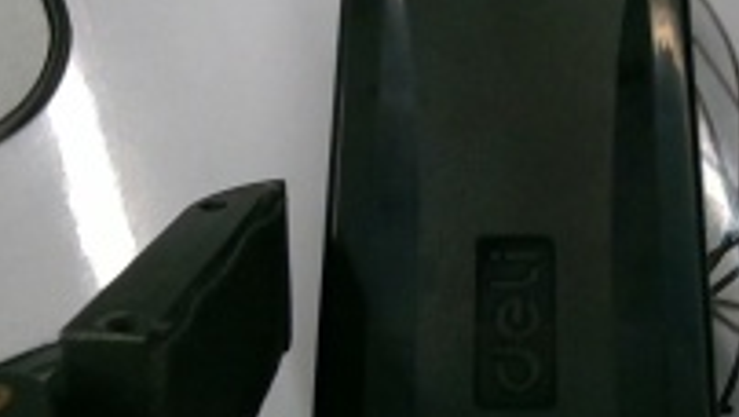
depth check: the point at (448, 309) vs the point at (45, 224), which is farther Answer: The point at (45, 224), by depth.
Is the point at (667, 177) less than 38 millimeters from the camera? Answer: No.
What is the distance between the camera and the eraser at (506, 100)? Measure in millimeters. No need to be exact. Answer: Close to 88 millimeters.
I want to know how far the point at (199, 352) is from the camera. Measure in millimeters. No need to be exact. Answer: Somewhere near 72 millimeters.
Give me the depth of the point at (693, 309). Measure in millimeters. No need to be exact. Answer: It's about 81 millimeters away.
